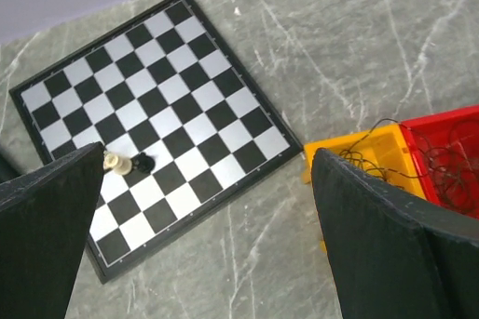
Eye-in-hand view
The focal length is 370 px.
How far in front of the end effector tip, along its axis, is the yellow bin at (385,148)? 0.182 m
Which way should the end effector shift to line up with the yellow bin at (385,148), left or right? right
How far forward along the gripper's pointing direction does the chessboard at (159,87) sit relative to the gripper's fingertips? 0.282 m
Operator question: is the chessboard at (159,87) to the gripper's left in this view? yep
